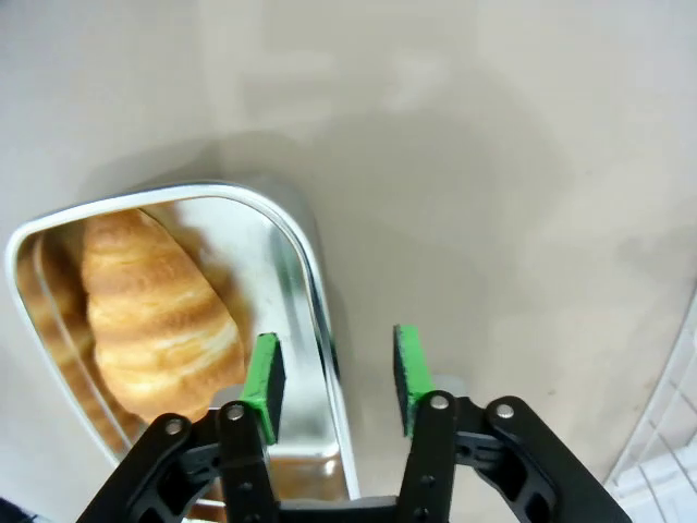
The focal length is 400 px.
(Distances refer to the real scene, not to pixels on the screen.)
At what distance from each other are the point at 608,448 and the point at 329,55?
0.913ft

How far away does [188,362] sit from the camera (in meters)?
0.15

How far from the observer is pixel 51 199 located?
16.7 centimetres

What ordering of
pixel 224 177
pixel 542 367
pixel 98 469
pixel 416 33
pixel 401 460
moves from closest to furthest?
pixel 416 33 < pixel 224 177 < pixel 542 367 < pixel 401 460 < pixel 98 469

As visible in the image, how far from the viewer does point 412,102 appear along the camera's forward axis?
0.451ft

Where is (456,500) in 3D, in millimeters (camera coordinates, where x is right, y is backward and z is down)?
(69, -225, 154)

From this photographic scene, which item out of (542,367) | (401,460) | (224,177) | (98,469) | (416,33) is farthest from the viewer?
(98,469)

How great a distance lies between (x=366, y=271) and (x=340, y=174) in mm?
42

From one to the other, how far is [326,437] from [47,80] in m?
0.25

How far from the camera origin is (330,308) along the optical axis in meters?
0.17

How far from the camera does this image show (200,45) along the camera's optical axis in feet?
0.44

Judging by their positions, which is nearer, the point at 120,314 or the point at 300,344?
the point at 120,314

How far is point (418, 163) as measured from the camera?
0.481 feet

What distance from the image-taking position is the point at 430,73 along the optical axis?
132 mm

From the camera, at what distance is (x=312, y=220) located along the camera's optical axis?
15.4 cm

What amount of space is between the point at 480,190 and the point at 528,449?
0.10m

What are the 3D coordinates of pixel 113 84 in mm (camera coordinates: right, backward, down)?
(-108, -141, -83)

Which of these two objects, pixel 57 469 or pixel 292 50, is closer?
pixel 292 50

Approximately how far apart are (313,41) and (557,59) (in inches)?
3.74

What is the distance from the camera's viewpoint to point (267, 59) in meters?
0.13

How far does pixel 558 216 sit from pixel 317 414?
0.15m

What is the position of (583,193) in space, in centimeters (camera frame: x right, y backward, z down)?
(9.7, -14.5, -3.2)

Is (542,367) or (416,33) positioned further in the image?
(542,367)
